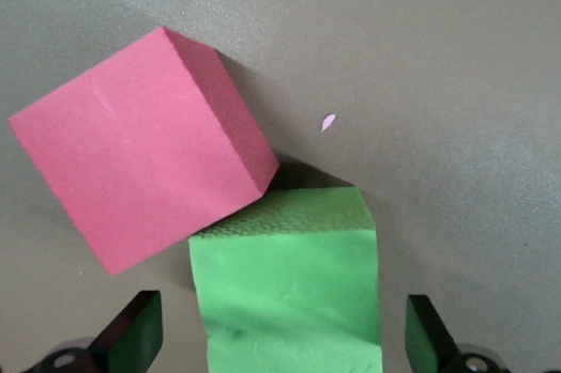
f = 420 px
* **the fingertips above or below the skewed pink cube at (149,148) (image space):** Below
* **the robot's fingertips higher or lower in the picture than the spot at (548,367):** Higher
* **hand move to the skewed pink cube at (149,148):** Left 1.5 in, up 2.7 in, back 1.2 in
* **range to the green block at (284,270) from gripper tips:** 1.6 in
